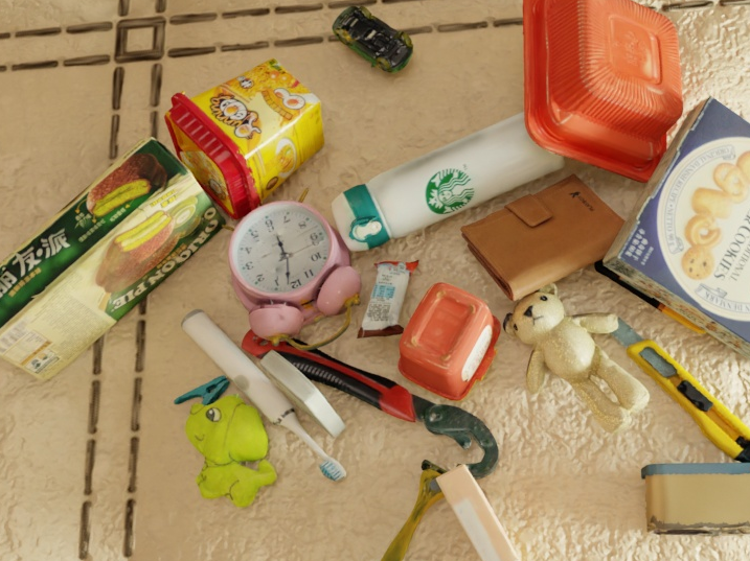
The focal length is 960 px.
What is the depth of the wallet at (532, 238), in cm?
90.0
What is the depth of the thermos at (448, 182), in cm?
92.5
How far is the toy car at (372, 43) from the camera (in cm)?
100.0
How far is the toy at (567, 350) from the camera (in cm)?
86.3
